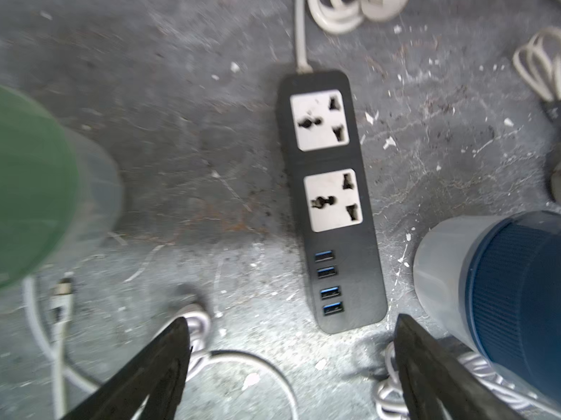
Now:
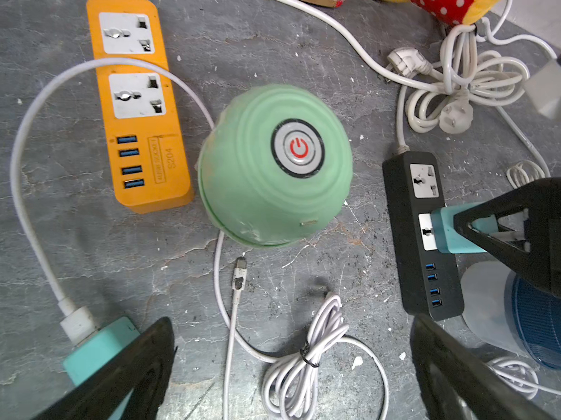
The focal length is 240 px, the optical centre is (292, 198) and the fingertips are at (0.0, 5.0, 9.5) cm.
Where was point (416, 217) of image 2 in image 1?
[301, 183]
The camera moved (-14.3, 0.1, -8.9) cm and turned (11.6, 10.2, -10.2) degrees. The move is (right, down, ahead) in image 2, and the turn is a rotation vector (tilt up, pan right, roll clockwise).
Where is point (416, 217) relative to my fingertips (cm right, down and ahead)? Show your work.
In image 1: (301, 183)
Lens distortion: small
With the camera's turn undone = (301, 183) rotated by (-11.6, -10.2, 10.2) degrees = (256, 230)
Shift in x = 256 - 416 = -160 px
Pixels from centre = 256 - 292 = -36 px
Depth = (focal length · move right - pixels from centre · move ahead) / shift = (240 · (-14.3) - (-36) · (-8.9)) / (-160) = (-3432 - 320.4) / (-160) = -3752.4 / (-160) = 23.5 cm
Right of the camera = (x - centre x) · depth / focal length = (416 - 292) · 23.5 / 240 = 12.1 cm
Down from the camera = (y - centre y) · depth / focal length = (217 - 198) · 23.5 / 240 = 1.9 cm
Offset = (right, down, depth) - fingertips = (12.1, 1.9, 23.5) - (0.0, 5.0, 9.5) = (12.1, -3.1, 14.0) cm
If I closed now, would that point be between the fingertips? no
